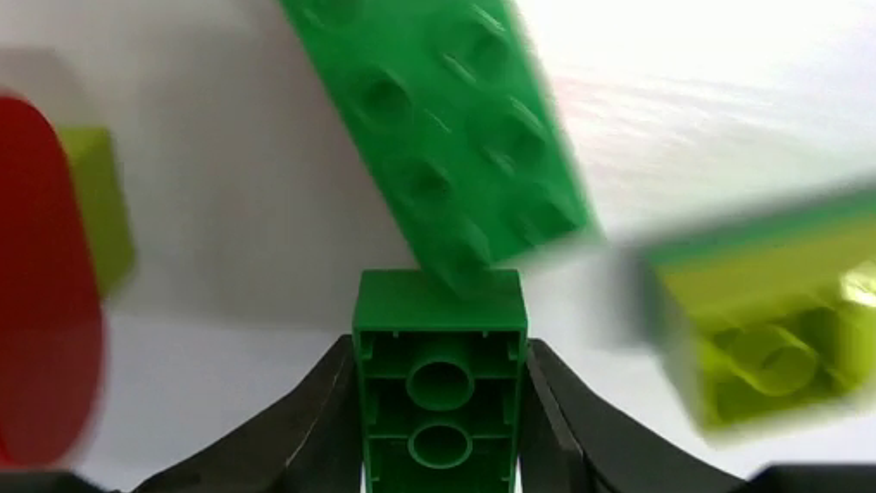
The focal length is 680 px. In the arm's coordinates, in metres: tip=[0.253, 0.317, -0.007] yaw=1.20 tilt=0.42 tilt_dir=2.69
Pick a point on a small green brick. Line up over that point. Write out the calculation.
Small green brick: at (442, 428)
Where the gripper would land: (441, 351)
Gap right in the picture ≈ -0.001 m
Gap up in the picture ≈ -0.009 m
Picture right, in the arm's axes = (cos(yaw), sin(yaw)) = (cos(1.20), sin(1.20)) = (0.362, 0.932)
Picture up, in the arm's axes = (-sin(yaw), cos(yaw)) = (-0.932, 0.362)
Move = gap right × picture right + gap up × picture up = -0.001 × (0.362, 0.932) + (-0.009) × (-0.932, 0.362) = (0.008, -0.004) m
New position = tip + move = (0.253, 0.317) + (0.008, -0.004) = (0.261, 0.313) m
Distance to move = √(0.008² + (-0.004)²) = 0.009 m
Lined up before moving (within 0.02 m)? 0.009 < 0.02, so yes
